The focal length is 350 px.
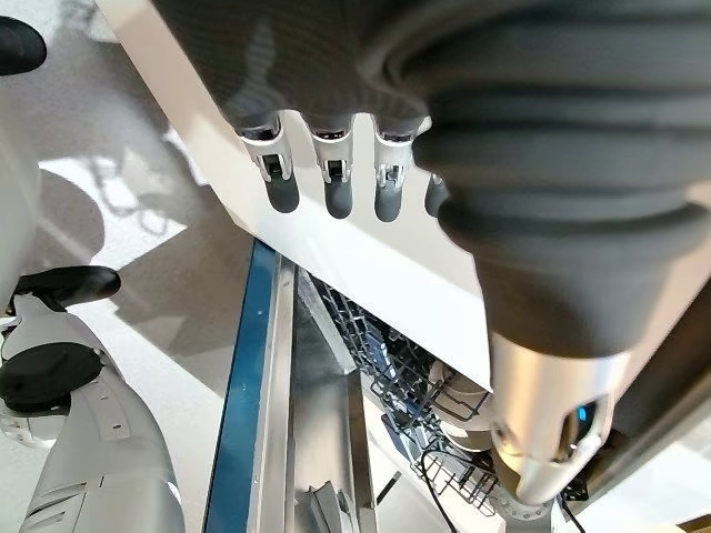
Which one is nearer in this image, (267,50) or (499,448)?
(267,50)

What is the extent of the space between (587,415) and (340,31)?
0.102 meters

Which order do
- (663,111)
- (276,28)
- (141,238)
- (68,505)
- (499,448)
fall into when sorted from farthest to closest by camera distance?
(141,238) → (68,505) → (499,448) → (276,28) → (663,111)

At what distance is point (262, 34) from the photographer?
0.068 meters

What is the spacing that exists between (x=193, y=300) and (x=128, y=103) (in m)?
0.390

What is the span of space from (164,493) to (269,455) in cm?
9.5

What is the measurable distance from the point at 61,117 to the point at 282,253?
0.397 m

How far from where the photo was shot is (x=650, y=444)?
26.4cm

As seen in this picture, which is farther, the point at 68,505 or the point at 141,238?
the point at 141,238

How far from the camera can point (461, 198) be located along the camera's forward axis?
0.064 meters

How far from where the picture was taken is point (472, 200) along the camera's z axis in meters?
0.062

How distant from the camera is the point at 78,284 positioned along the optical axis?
0.599 m

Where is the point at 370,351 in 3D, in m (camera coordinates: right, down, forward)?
(0.014, 0.138, 0.735)

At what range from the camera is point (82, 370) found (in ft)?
1.183

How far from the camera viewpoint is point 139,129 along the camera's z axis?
60.0cm

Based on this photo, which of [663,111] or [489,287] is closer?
[663,111]

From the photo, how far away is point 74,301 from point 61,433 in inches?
15.55

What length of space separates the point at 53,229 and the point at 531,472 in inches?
30.17

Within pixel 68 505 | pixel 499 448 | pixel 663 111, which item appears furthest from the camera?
pixel 68 505

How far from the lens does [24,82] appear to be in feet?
1.641

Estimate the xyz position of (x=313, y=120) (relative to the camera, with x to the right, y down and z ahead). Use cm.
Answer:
(-1.6, -5.3, 11.2)

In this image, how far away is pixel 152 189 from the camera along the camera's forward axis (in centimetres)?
64.7

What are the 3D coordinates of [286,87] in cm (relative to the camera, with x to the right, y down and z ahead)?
(-1.8, -4.6, 8.1)
